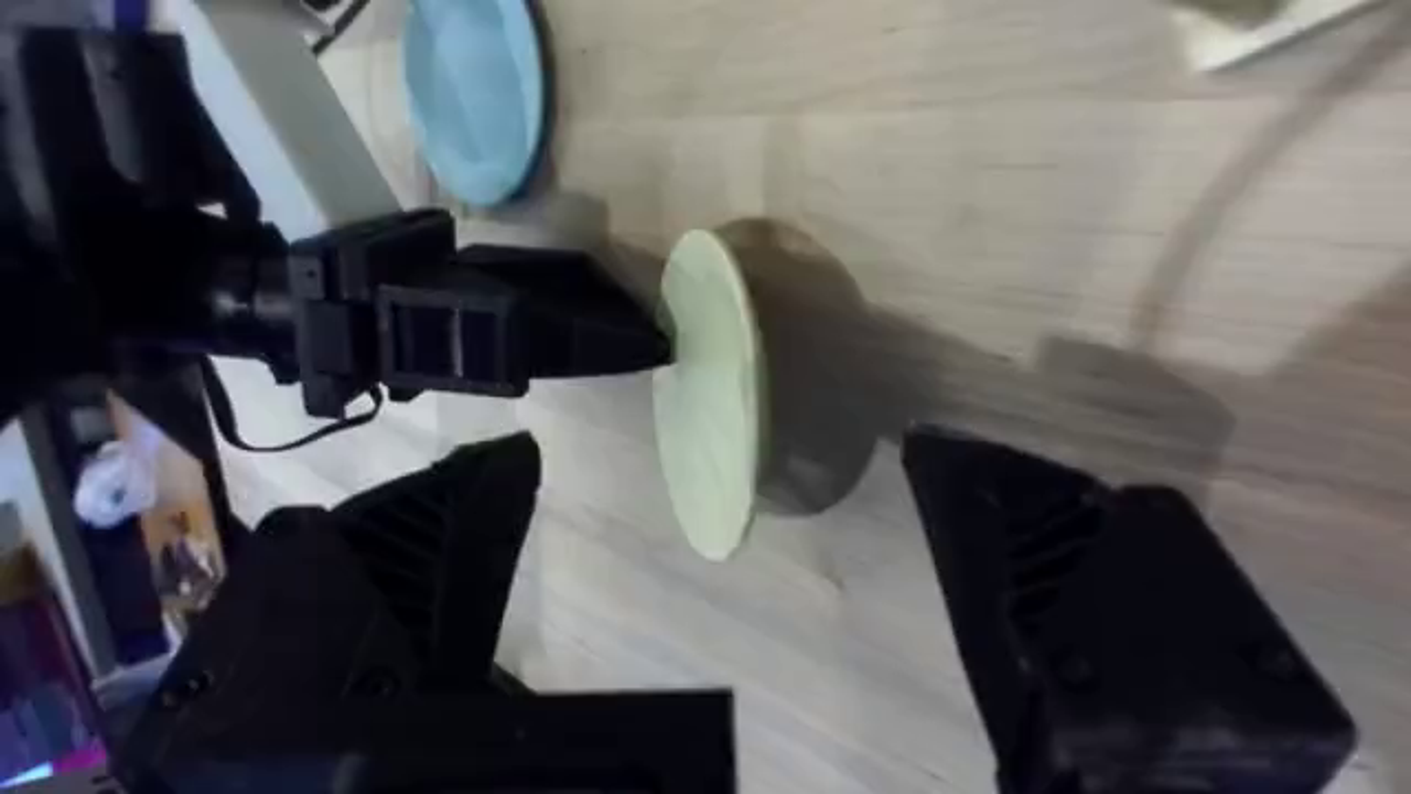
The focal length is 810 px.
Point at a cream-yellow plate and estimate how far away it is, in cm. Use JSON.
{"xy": [708, 389], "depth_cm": 27.9}
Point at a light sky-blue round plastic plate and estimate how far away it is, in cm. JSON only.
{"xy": [472, 56], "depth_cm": 37.0}
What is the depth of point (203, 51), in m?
0.276
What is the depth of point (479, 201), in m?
0.387
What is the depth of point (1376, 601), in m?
0.183
